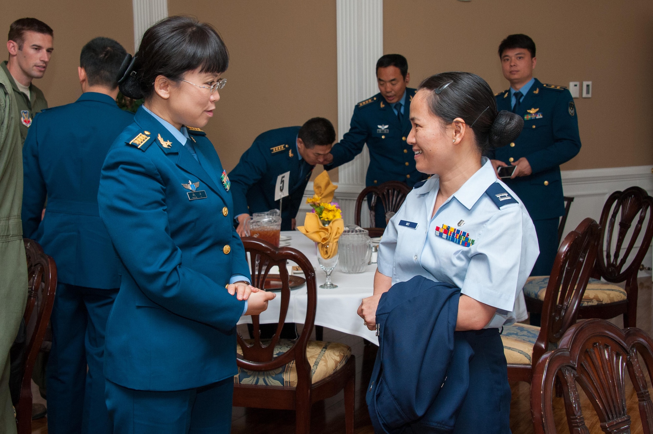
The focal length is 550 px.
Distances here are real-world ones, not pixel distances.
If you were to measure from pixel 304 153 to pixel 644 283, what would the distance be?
10.5ft

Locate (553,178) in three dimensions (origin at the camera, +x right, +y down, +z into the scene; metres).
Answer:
(1.34, -0.23, 3.26)

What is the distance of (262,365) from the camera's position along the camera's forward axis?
6.17 feet

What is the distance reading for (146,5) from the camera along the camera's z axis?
4766mm

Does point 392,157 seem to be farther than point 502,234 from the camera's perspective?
Yes

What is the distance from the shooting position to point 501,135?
4.07ft

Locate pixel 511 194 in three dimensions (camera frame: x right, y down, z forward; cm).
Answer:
(40, -5, 120)

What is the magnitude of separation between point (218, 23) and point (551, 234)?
3126 mm

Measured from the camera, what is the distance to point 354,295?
1.93 meters

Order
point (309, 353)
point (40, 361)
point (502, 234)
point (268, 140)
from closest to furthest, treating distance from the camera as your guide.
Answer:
point (502, 234)
point (309, 353)
point (40, 361)
point (268, 140)

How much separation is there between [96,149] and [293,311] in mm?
944

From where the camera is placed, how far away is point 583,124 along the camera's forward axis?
4434 mm

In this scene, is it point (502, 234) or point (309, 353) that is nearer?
point (502, 234)

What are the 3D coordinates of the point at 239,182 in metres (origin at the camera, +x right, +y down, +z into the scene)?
(-0.48, -0.19, 3.07)

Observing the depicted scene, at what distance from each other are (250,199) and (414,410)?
2.31 metres

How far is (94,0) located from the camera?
176 inches

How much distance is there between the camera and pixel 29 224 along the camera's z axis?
213 cm

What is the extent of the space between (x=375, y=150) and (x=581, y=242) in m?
2.04

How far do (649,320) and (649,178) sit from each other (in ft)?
5.37

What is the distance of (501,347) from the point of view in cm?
125

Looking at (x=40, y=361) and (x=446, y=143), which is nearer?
(x=446, y=143)

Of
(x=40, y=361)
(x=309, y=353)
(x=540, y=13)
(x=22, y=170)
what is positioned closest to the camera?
(x=22, y=170)

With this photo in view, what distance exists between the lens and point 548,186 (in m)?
3.26
